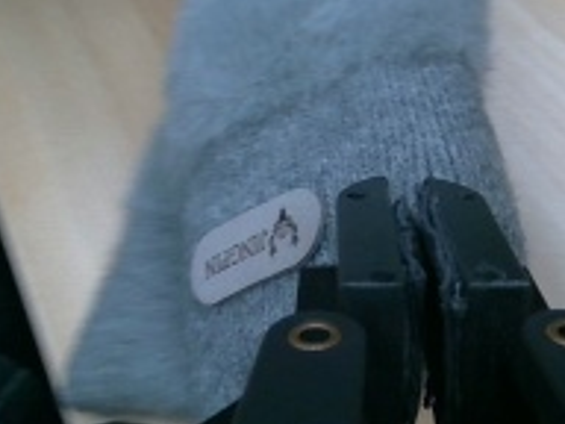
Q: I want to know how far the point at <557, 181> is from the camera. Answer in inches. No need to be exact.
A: approximately 8 inches
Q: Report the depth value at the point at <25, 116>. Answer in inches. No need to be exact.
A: approximately 10 inches
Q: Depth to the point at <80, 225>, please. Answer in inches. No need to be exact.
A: approximately 9 inches
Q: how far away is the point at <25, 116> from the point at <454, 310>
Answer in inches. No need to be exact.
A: approximately 9 inches
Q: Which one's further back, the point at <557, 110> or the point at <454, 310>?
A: the point at <557, 110>
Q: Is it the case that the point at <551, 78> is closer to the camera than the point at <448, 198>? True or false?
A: false
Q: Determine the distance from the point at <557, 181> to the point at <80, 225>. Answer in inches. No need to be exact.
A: approximately 7 inches
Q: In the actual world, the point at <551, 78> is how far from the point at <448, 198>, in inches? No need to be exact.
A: approximately 6 inches
